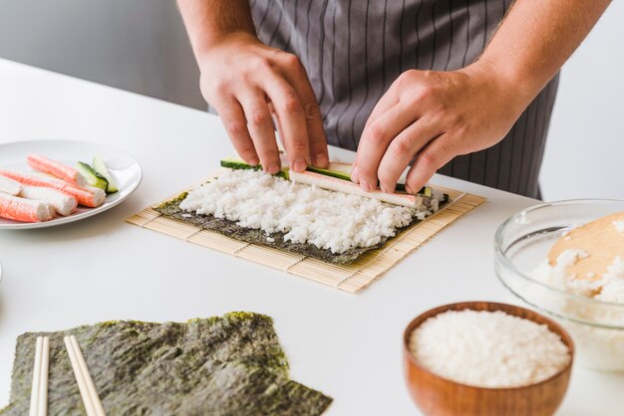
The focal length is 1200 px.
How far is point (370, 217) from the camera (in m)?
1.044
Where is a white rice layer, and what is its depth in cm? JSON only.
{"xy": [300, 210], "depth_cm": 104.5}
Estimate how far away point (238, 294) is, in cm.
95.0
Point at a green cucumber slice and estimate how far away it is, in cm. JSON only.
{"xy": [104, 173], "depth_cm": 112.2}
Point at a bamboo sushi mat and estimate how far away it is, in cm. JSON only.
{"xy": [318, 267], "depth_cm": 98.0}
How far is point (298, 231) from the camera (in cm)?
101.4
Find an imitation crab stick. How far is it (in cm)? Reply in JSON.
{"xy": [353, 188], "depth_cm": 108.2}
